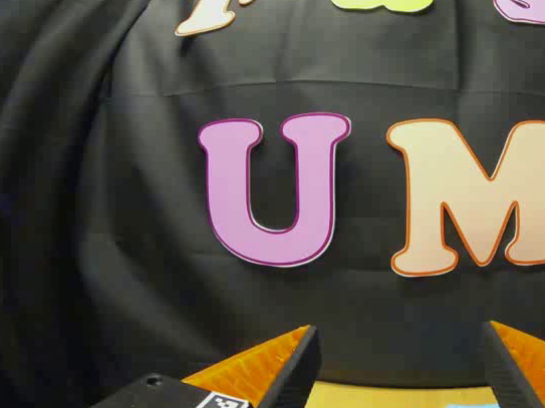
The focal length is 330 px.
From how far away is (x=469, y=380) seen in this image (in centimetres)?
45.5

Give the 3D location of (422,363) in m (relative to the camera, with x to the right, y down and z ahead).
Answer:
(0.247, 0.351, 0.491)

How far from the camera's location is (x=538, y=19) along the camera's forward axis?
0.423m

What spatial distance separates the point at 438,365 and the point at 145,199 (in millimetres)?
733

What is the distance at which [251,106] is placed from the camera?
2.091 ft

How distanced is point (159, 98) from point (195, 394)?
2.724 feet

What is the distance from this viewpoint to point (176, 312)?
70.4 centimetres

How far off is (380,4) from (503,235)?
0.647m

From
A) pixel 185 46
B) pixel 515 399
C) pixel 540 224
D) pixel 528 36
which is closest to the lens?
pixel 515 399

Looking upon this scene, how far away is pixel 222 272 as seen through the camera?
63.4 centimetres

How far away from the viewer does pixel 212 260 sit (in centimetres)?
64.2

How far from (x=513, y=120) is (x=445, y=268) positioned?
1.086 ft

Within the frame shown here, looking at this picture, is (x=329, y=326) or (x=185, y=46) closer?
(x=329, y=326)

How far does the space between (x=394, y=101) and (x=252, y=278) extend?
1.512 feet

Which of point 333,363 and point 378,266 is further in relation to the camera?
point 333,363

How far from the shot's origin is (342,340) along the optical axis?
547 millimetres

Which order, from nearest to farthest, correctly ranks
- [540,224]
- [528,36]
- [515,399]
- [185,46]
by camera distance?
[515,399] → [540,224] → [528,36] → [185,46]

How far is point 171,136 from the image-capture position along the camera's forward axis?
2.348 ft

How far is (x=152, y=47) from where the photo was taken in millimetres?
851

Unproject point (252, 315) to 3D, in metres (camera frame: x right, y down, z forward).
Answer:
(-0.056, 0.248, 0.617)

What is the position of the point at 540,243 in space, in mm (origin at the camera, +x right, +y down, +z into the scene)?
(433, 84, 391)

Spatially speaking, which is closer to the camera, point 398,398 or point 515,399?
point 515,399

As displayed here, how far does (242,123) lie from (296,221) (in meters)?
0.243
